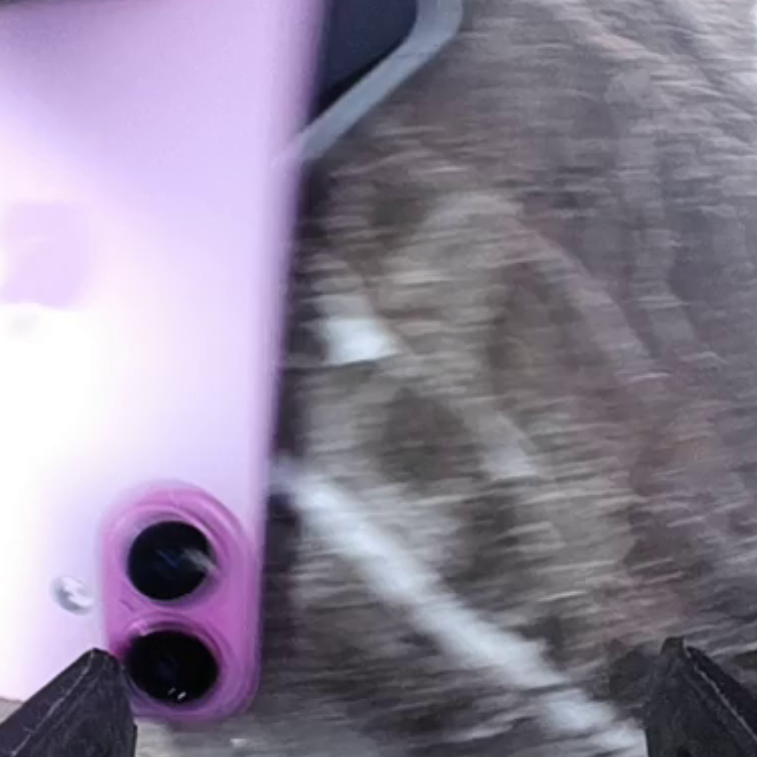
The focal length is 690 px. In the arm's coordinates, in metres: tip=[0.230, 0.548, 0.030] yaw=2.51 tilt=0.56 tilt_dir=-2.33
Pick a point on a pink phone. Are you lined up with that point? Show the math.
Pink phone: at (73, 200)
Going straight down, the gripper lands at: (384, 665)
Offset right in the image ≈ -0.047 m
Offset up in the image ≈ 0.072 m
Image right, in the arm's axes = (cos(yaw), sin(yaw)) = (cos(2.51), sin(2.51)) = (-0.807, 0.590)
Image up, in the arm's axes = (-sin(yaw), cos(yaw)) = (-0.590, -0.807)
Move = offset right · image right + offset up · image up = -0.047 · (-0.807, 0.590) + 0.072 · (-0.590, -0.807) = (-0.005, -0.086) m
Target = tip + move = (0.230, 0.548) + (-0.005, -0.086) = (0.225, 0.462) m
Distance to move = √((-0.005)² + (-0.086)²) = 0.086 m
Lined up (within 0.02 m)? 0.086 ≥ 0.02, so no
